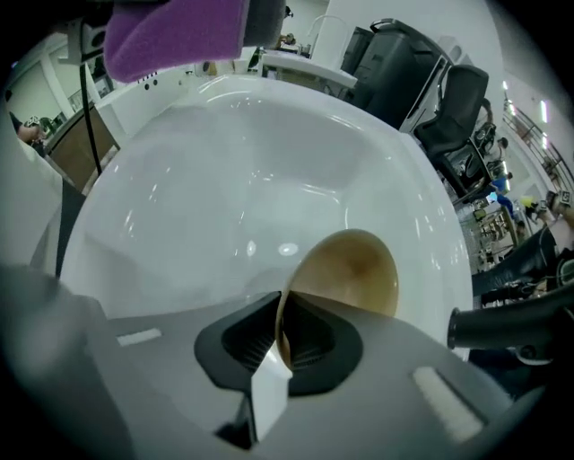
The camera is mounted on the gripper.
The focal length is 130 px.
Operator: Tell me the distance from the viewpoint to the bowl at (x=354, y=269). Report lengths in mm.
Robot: The bowl at (x=354, y=269) is at a depth of 124 mm.
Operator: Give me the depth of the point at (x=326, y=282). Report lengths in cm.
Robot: Relative to the camera, the point at (x=326, y=282) sits at a depth of 12.3 cm.
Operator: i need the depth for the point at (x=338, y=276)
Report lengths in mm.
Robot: From the viewpoint of this photo, the point at (x=338, y=276) is 125 mm away.
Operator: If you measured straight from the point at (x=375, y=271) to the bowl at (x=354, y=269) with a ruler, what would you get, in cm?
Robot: The estimated distance from the bowl at (x=354, y=269) to the point at (x=375, y=271) is 2.3 cm.
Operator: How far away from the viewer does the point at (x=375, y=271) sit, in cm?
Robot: The camera is separated from the point at (x=375, y=271) by 12.1 cm.
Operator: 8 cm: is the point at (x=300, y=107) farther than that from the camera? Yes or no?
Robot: yes
